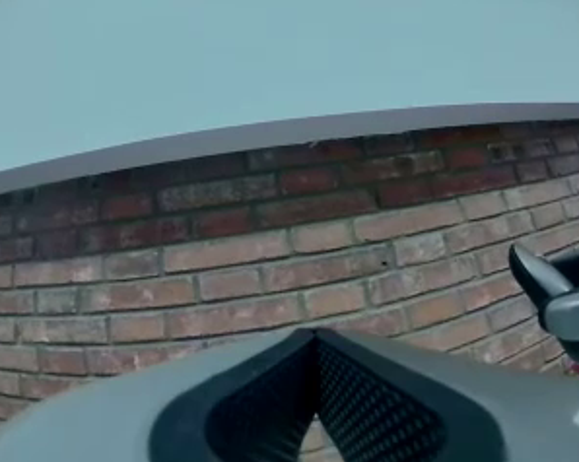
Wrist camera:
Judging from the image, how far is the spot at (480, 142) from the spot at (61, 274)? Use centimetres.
roughly 95.8 cm

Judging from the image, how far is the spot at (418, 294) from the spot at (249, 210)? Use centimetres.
roughly 35.6 cm

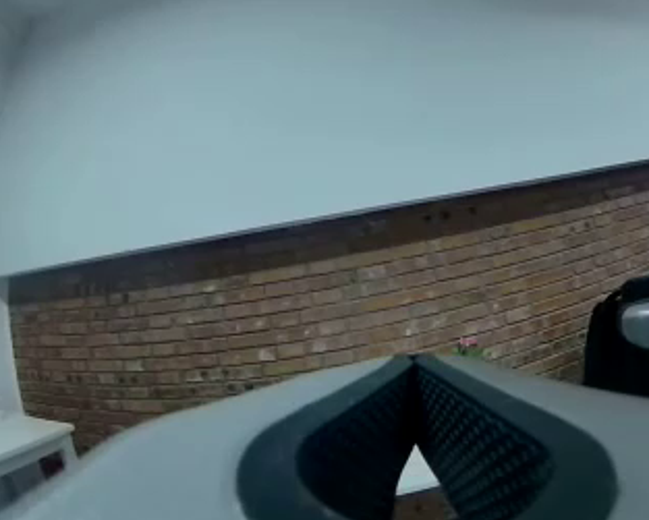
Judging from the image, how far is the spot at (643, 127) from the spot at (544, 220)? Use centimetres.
roughly 73.6 cm

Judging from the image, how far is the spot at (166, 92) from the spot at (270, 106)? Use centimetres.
roughly 52.4 cm

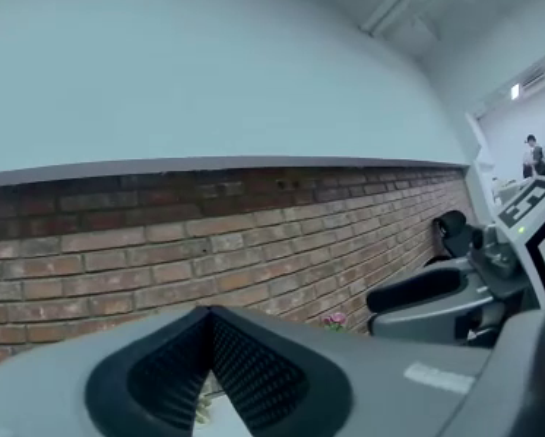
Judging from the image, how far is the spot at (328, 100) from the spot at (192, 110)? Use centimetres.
roughly 65.1 cm

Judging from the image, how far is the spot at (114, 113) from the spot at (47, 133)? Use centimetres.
roughly 18.3 cm

